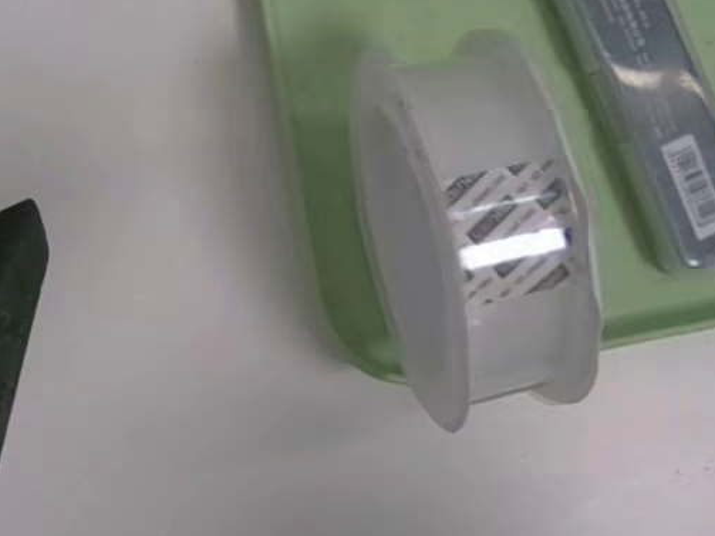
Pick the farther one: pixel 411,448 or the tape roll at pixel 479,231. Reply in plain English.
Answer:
Pixel 411,448 is the farther one.
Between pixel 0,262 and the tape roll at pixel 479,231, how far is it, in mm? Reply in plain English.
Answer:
~124 millimetres
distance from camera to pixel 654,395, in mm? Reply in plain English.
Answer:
Its depth is about 324 millimetres.
